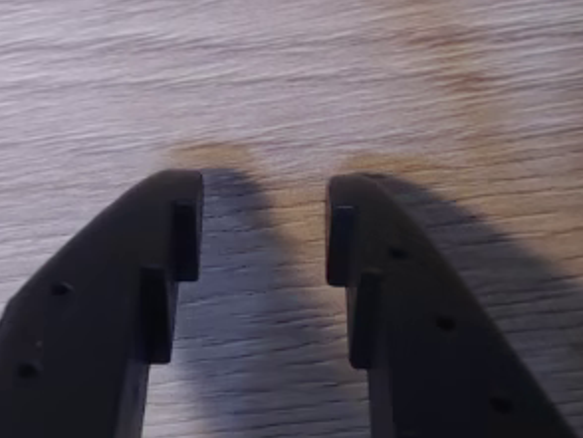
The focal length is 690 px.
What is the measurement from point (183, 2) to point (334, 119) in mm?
34

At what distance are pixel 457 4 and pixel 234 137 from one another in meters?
0.045

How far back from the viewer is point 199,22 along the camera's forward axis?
0.385ft

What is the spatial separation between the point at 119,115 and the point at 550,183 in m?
0.077

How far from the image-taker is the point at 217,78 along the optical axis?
0.391 ft

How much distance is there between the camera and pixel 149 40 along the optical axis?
118mm

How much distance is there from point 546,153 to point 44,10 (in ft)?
0.301

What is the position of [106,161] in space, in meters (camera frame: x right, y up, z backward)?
(-0.033, 0.010, -0.121)

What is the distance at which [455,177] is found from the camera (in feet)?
0.408

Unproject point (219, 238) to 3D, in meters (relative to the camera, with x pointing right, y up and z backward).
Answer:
(-0.013, -0.004, -0.126)

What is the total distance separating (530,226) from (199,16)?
0.069 metres

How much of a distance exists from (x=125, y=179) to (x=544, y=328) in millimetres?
79

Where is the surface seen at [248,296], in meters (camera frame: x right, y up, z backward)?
(-0.008, -0.014, -0.127)

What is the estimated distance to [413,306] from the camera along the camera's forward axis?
0.097 metres

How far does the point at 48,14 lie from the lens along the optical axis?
116 mm

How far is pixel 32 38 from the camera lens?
117 millimetres

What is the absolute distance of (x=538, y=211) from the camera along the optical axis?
0.413 ft

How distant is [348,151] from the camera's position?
12.3 centimetres
